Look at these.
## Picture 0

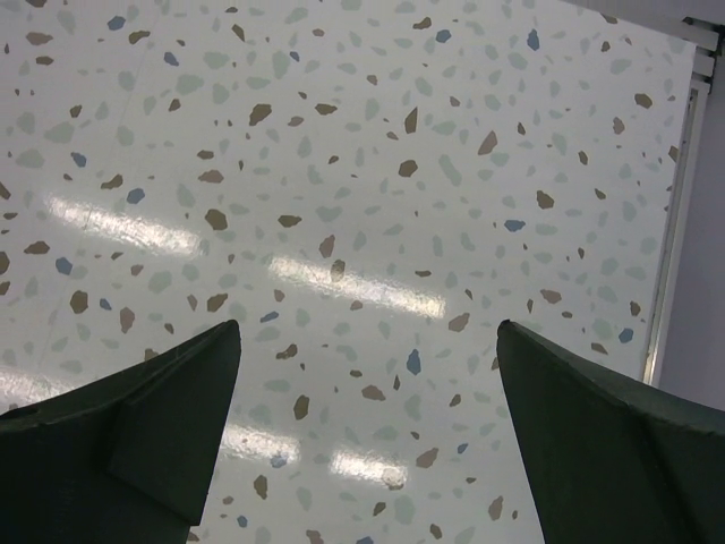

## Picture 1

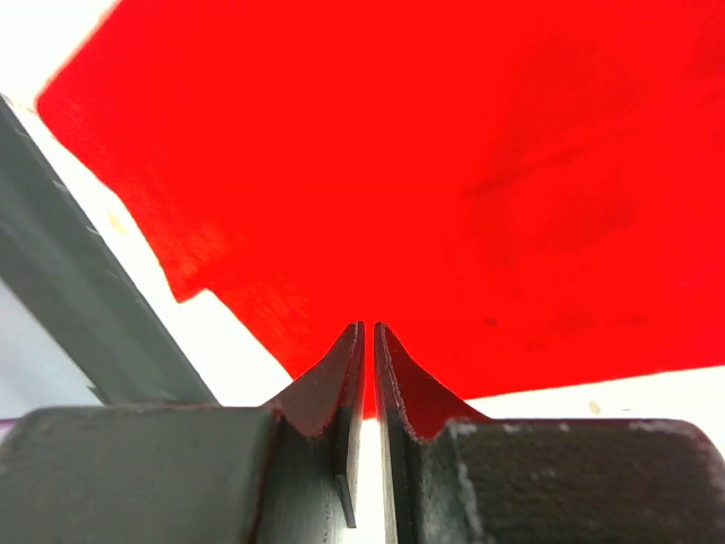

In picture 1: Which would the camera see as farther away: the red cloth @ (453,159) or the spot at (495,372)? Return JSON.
{"value": "spot at (495,372)"}
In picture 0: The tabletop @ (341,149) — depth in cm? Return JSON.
{"value_cm": 40.0}
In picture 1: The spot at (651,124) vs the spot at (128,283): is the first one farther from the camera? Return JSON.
{"value": false}
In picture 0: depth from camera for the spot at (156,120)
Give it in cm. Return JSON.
{"value_cm": 38.6}
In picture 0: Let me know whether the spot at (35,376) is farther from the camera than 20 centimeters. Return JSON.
{"value": true}
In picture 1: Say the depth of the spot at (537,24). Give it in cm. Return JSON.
{"value_cm": 11.4}
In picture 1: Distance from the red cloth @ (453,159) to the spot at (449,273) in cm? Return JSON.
{"value_cm": 4.7}
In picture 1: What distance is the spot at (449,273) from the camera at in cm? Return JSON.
{"value_cm": 17.2}
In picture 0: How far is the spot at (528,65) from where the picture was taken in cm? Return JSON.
{"value_cm": 42.5}
